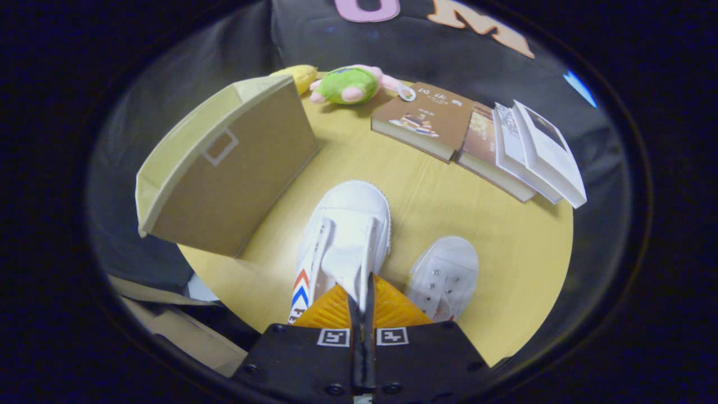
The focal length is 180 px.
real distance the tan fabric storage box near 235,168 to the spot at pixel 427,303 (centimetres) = 28
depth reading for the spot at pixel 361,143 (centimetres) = 33
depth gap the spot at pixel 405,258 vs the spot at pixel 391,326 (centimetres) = 17
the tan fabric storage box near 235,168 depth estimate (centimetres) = 18
